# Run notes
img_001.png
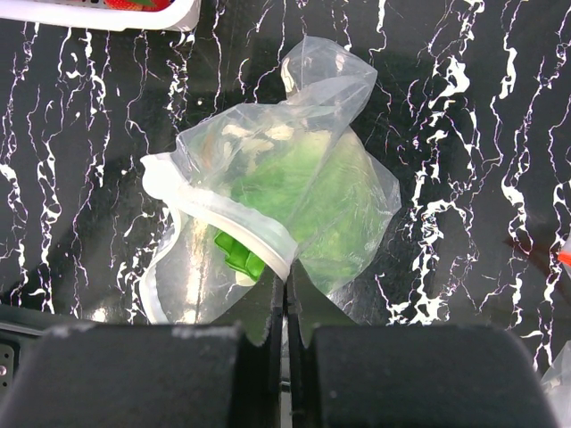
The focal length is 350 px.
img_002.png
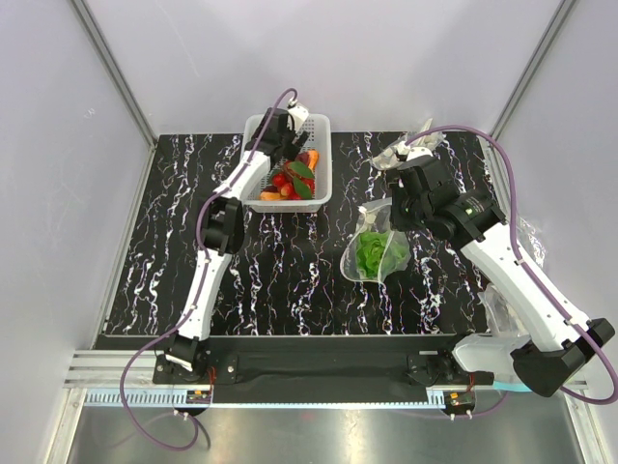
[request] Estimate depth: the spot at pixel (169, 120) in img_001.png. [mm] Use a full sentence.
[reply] The spot at pixel (169, 120) in img_001.png has a depth from the camera of 411 millimetres.
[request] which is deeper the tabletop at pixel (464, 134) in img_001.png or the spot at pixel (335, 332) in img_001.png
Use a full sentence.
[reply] Ranking the tabletop at pixel (464, 134) in img_001.png and the spot at pixel (335, 332) in img_001.png by depth, the farther comes out as the tabletop at pixel (464, 134) in img_001.png.
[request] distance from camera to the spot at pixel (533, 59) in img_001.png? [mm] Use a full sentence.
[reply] The range from the camera to the spot at pixel (533, 59) in img_001.png is 363 millimetres.
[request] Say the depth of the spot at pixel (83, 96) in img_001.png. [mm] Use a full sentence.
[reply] The estimated depth of the spot at pixel (83, 96) in img_001.png from the camera is 420 millimetres.
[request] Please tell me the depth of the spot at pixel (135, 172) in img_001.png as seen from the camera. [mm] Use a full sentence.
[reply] As far as I can tell, the spot at pixel (135, 172) in img_001.png is 422 millimetres from the camera.
